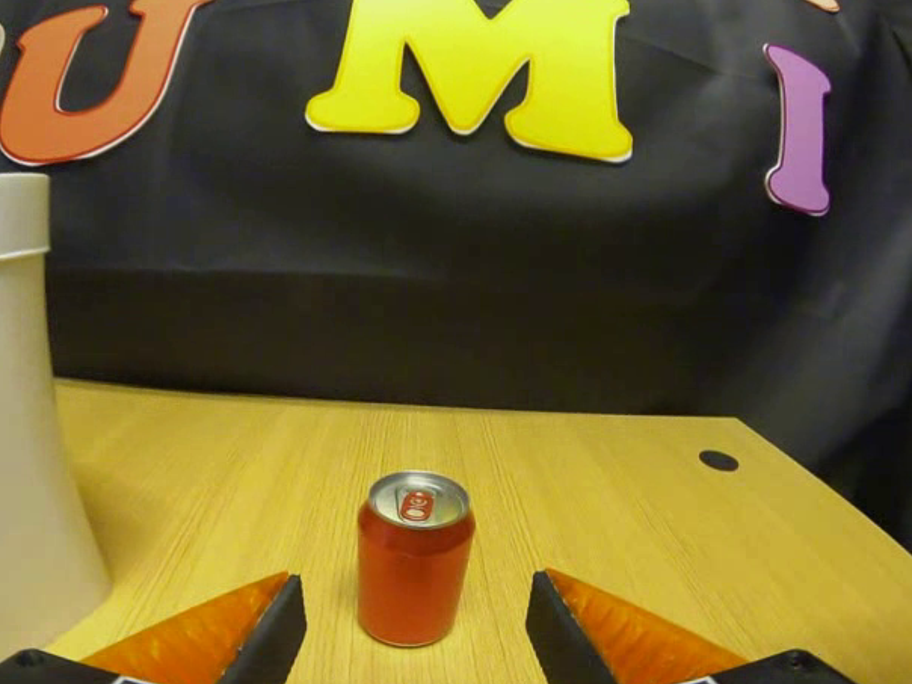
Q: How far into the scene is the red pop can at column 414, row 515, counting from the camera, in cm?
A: 20.9 cm.
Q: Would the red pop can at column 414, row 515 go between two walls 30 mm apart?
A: No.
